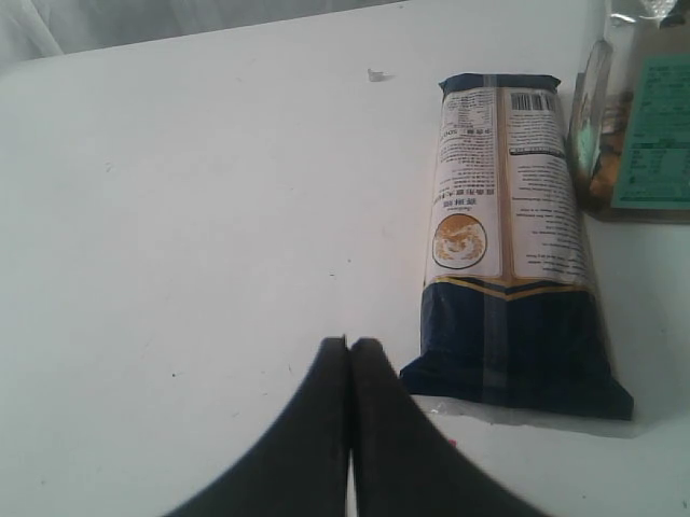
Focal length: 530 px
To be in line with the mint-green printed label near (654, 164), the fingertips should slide 16.5 centimetres right.
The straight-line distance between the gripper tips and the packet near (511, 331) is 14.3 centimetres.
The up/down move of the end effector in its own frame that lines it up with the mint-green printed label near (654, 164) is 0.6 centimetres up.
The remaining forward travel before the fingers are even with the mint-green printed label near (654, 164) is 18.1 centimetres.
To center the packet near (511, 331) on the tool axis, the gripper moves 7.5 centimetres right and 5.4 centimetres down.
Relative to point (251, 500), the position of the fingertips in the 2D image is higher.
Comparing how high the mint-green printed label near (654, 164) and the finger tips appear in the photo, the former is higher.
